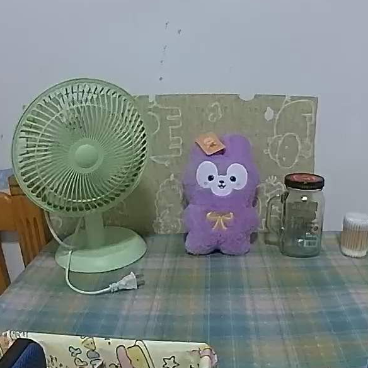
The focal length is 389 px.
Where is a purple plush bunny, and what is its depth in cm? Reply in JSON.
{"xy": [220, 198], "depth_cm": 67.4}
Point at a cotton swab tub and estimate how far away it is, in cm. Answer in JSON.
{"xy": [356, 235], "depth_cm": 67.0}
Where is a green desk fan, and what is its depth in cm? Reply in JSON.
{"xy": [84, 176], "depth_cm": 54.7}
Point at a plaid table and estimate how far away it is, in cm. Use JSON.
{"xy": [282, 327], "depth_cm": 49.4}
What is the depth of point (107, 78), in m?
0.691
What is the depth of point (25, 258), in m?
0.789
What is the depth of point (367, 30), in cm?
64.2
